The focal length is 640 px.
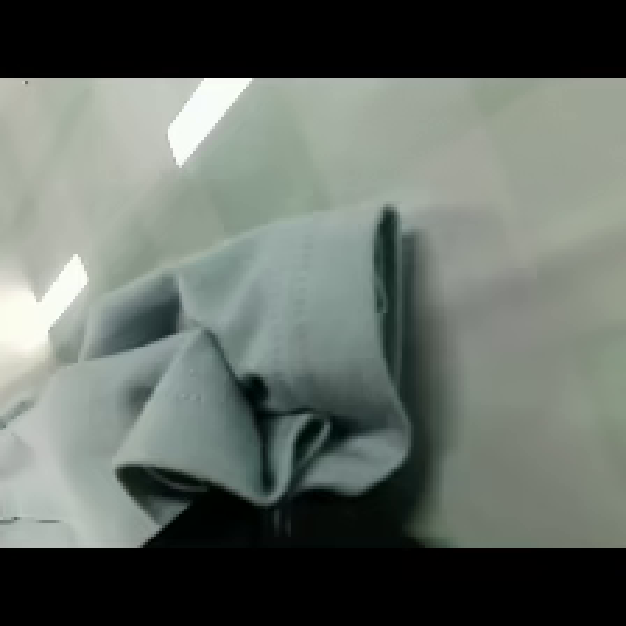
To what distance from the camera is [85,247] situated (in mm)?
255

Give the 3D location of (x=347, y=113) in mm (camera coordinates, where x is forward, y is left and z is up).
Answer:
(139, -17, 51)

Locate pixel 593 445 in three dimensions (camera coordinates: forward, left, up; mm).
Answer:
(116, -58, -18)

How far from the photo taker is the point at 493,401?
130 mm

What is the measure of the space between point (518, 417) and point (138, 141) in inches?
5.72

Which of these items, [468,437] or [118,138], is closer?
[468,437]

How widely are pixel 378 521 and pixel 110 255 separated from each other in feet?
0.487

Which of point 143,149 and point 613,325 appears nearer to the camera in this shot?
point 613,325

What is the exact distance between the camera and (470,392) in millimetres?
133

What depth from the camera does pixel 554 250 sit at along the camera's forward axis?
4.42 inches

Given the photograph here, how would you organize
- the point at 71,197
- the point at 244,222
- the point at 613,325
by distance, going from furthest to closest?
1. the point at 71,197
2. the point at 244,222
3. the point at 613,325

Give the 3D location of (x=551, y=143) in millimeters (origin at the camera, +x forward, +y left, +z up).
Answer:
(108, -47, 34)

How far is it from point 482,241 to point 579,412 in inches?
1.43

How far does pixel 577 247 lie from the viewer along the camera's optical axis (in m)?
0.110

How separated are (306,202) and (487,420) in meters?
0.066

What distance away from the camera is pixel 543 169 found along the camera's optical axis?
110mm

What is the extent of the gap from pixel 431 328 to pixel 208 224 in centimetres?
8.0

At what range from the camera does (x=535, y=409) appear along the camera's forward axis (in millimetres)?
123

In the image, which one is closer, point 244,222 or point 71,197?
point 244,222

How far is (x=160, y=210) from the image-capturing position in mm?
205

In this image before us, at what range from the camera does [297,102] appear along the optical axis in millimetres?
150

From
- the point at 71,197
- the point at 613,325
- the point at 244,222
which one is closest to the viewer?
the point at 613,325

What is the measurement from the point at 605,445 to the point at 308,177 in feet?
0.282
